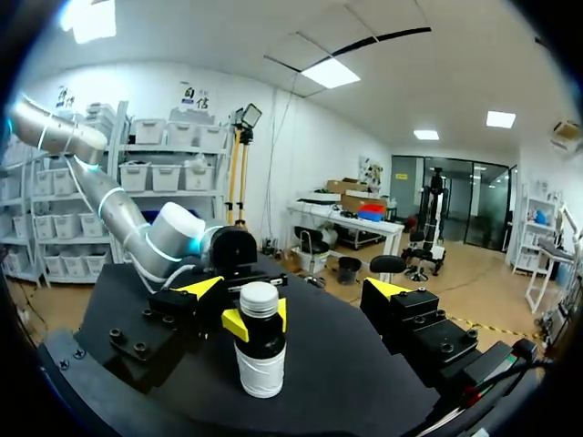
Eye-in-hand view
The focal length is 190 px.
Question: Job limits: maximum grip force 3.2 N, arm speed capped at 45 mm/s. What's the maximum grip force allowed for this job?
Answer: 3.2 N

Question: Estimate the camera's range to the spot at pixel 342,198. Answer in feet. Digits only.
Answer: 10

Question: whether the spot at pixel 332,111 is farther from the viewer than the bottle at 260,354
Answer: yes

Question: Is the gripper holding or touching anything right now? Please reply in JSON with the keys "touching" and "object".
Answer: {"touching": true, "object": "bottle"}

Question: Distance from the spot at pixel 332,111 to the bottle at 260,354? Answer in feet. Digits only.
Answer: 12

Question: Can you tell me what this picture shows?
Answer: A wrist-camera view of a bright workshop or lab, with a bottle by a yellow-tipped gripper in front, a robot arm and shelves of bins on the left, and a white table and glass doors further back.

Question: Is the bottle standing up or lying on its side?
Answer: The bottle is upright.

